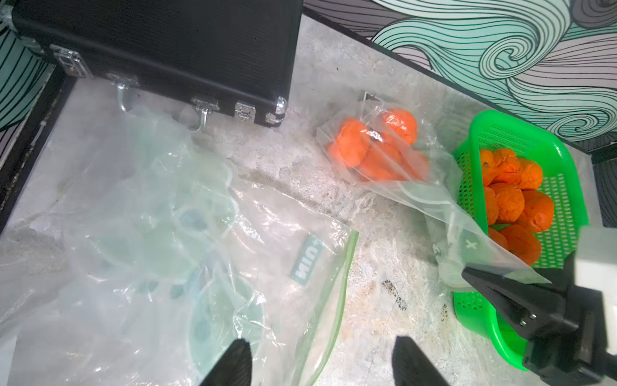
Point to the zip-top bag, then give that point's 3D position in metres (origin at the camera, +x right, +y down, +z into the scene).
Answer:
(376,153), at (0.105, -0.055, 0.387)

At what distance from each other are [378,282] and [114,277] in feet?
1.125

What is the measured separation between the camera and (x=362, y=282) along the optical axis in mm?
383

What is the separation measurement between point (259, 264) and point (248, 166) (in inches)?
5.15

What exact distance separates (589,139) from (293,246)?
0.888 m

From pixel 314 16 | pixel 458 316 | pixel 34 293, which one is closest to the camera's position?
pixel 34 293

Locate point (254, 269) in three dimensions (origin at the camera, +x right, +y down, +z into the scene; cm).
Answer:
(-7.1, 9.6, 34.1)

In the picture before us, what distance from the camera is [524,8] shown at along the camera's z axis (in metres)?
0.441

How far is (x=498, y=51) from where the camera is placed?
0.516m

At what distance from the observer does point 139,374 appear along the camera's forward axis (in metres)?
0.281

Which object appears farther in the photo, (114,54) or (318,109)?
(318,109)

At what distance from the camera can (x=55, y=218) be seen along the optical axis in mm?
300

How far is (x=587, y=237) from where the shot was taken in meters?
0.171

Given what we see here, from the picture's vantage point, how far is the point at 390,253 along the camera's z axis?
1.346 feet

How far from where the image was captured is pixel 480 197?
0.379 metres

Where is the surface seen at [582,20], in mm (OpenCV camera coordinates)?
(488, -287, 437)

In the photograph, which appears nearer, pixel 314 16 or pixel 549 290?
pixel 549 290

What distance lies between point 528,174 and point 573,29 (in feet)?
0.841
